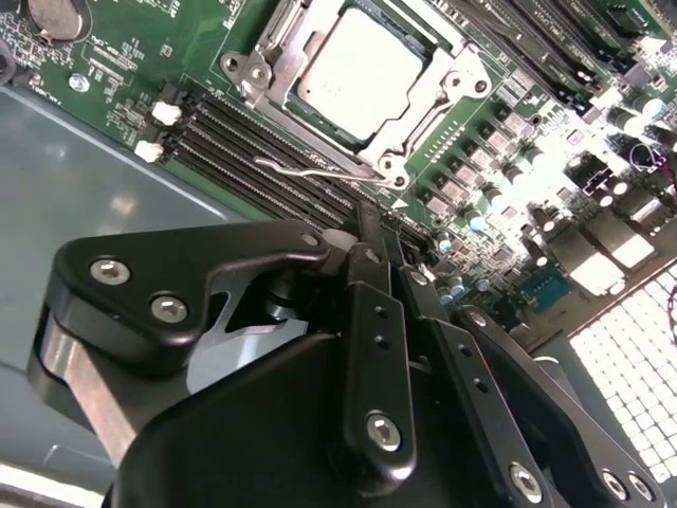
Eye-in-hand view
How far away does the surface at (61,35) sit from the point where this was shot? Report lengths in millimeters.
169 mm
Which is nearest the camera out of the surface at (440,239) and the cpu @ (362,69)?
the cpu @ (362,69)
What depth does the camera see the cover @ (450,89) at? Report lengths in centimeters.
18.0 cm
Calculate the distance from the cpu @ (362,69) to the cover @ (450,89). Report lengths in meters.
0.039 m
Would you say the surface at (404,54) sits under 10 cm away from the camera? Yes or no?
no
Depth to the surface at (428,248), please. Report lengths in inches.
8.8 in
